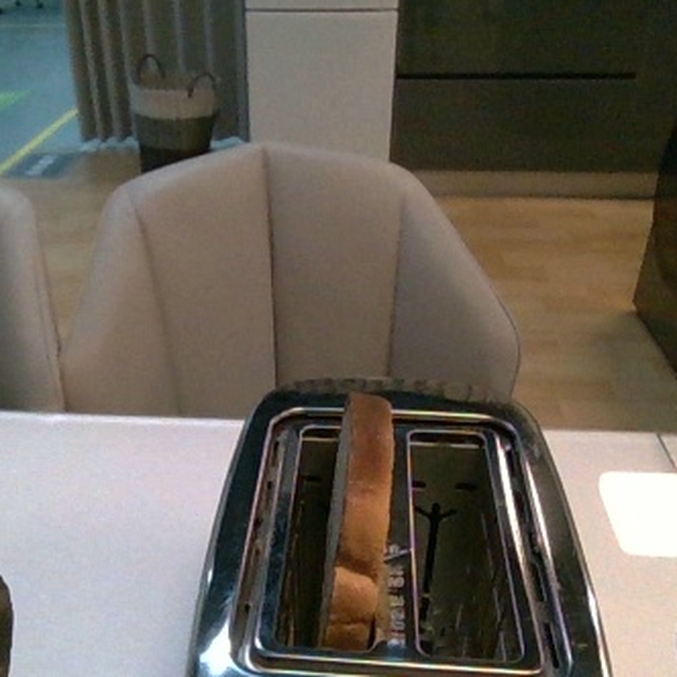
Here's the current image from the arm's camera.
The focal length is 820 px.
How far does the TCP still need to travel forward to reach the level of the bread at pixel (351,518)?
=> 6.8 inches ahead.
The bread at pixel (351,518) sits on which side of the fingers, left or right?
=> Right for the bread at pixel (351,518).
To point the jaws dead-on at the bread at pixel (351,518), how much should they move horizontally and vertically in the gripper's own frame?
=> Shift 0.8 inches right and 4.5 inches down.
